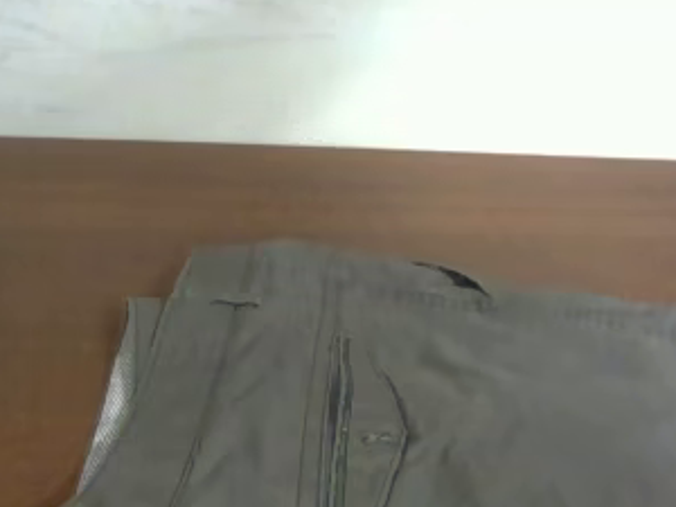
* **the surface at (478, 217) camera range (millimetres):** 566
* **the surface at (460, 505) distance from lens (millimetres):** 285
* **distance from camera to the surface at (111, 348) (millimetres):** 371
